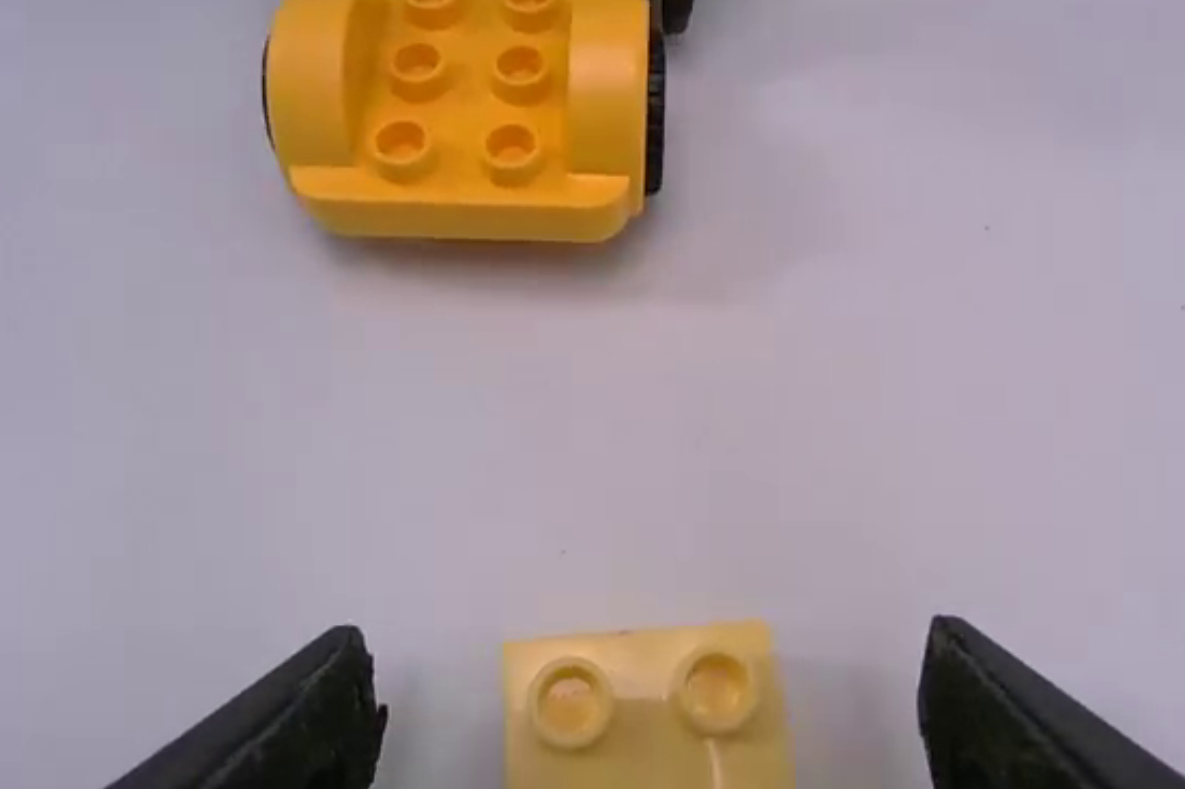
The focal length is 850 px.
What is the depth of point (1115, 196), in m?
0.163
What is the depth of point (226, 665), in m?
0.114
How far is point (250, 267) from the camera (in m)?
0.142
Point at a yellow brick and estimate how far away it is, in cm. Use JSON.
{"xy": [652, 749], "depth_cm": 9.4}
